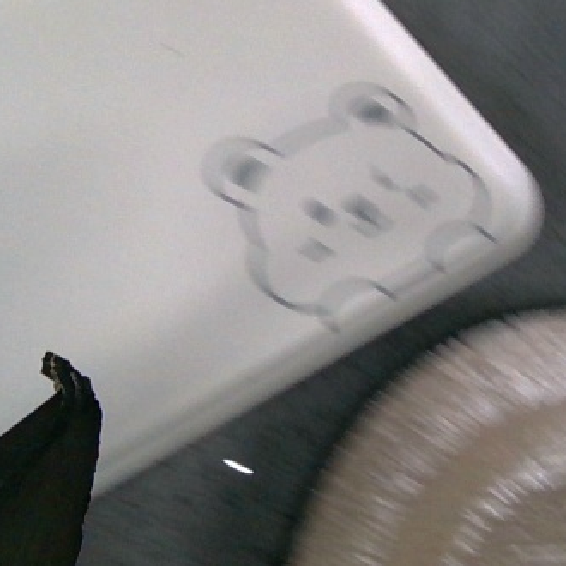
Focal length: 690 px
In a straight line, how far is the round taupe-beige plate at pixel (498, 511) from the fingertips? -> 150 mm
